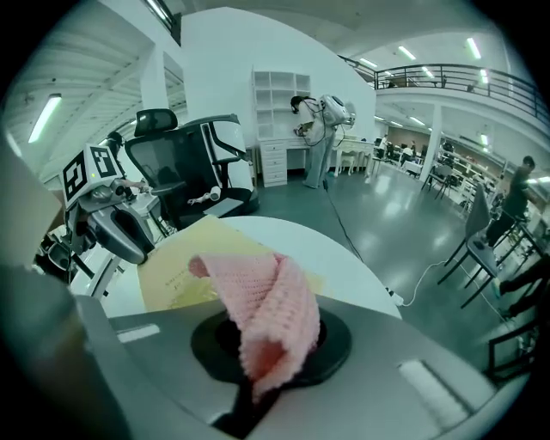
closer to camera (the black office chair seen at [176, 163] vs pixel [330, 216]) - the black office chair seen at [176, 163]
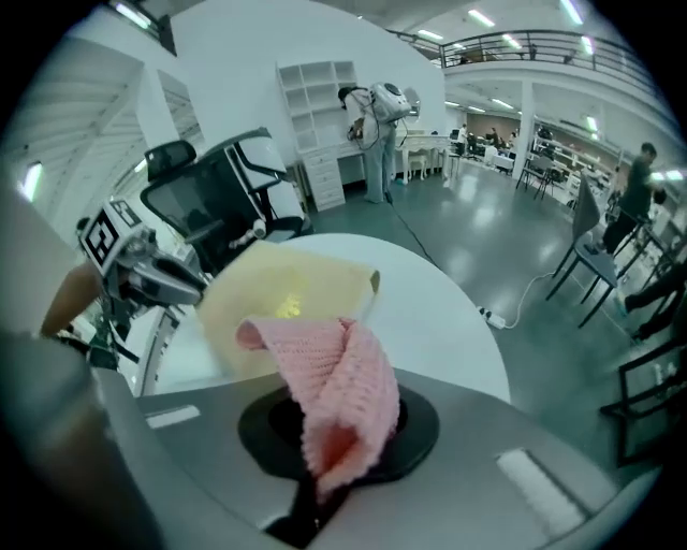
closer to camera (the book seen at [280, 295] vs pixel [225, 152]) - the book seen at [280, 295]
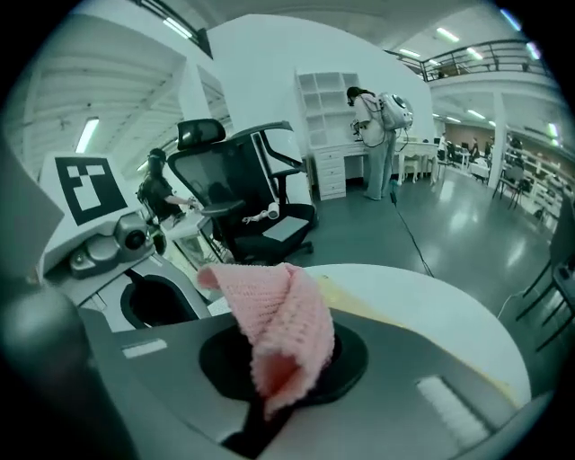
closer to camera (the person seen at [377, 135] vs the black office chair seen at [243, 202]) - the black office chair
